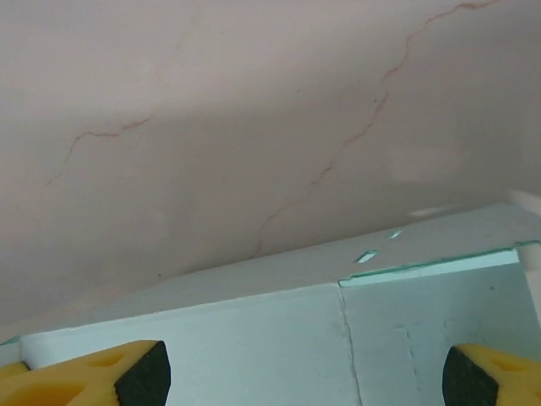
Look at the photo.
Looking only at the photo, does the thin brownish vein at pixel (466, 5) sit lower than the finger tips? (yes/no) No.
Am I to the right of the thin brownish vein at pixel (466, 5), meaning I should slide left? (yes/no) No.
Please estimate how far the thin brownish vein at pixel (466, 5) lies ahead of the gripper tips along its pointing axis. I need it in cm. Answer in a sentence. The forward distance from the fingertips along the tool axis to the thin brownish vein at pixel (466, 5) is 13.1 cm.
